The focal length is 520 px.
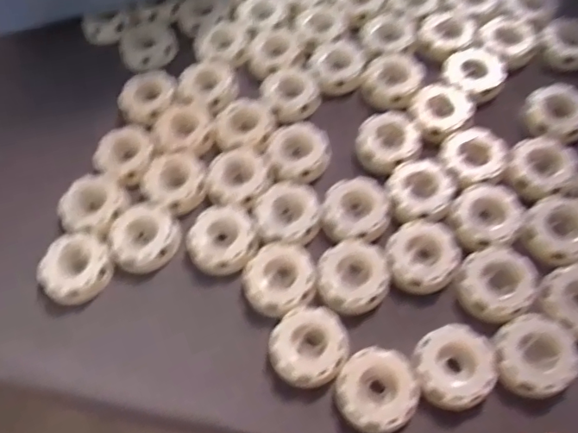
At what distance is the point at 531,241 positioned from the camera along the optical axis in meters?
0.504

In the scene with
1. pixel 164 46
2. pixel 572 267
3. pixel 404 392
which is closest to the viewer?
pixel 404 392

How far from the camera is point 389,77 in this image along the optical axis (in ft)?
1.996

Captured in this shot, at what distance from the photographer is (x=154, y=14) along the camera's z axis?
0.685m

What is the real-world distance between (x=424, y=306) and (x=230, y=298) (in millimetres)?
188

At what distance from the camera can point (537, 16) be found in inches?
25.40

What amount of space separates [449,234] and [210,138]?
277 millimetres

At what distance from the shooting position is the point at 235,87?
2.012 ft

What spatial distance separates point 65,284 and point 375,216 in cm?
30.5

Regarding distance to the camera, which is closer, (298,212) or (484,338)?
(484,338)

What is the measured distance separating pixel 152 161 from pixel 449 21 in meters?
0.396

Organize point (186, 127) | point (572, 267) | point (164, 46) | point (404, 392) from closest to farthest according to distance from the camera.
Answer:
point (404, 392) → point (572, 267) → point (186, 127) → point (164, 46)

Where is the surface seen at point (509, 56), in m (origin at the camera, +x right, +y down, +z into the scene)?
(0.255, -0.185, 0.602)

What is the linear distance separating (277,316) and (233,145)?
201mm

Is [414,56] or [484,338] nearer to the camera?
[484,338]

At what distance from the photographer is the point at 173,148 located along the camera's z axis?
0.567m

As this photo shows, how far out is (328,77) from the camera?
0.606 metres

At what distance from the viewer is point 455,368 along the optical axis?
452 mm

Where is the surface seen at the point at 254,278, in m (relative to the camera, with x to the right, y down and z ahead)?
(-0.032, 0.058, 0.486)

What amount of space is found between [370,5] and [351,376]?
0.466 m

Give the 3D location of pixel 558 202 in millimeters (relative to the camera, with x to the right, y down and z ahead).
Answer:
(272, -14, 526)

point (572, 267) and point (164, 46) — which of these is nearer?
point (572, 267)

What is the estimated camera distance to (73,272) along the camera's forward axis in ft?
1.668
